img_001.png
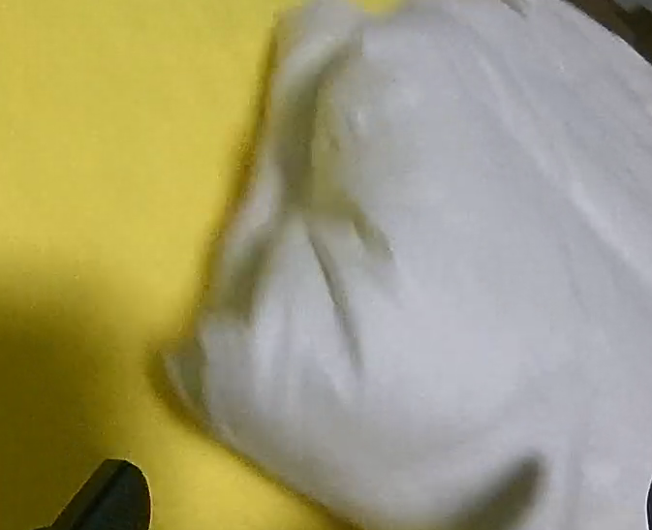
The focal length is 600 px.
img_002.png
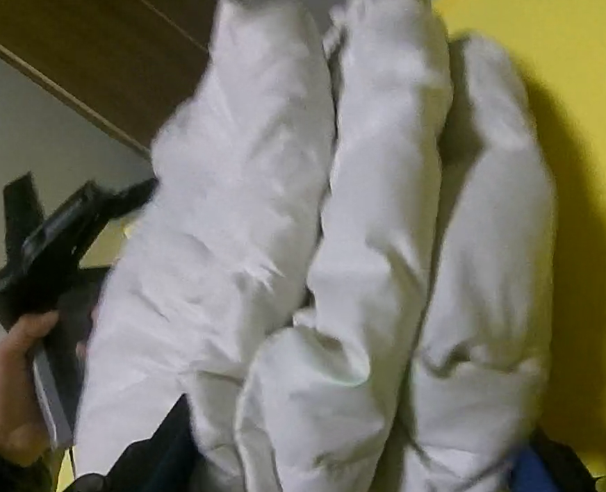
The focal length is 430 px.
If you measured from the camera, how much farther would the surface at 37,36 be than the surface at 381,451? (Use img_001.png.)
The gap is 1.4 inches.
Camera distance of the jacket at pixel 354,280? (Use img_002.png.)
It's roughly 3.8 inches from the lens.
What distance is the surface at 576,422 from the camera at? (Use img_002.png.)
4.8 inches.
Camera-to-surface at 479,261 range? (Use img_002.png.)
Its depth is about 4.0 inches.
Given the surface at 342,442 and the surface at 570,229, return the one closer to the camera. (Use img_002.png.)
The surface at 342,442, by the look of it.
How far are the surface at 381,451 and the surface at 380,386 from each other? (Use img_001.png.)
roughly 0.6 inches
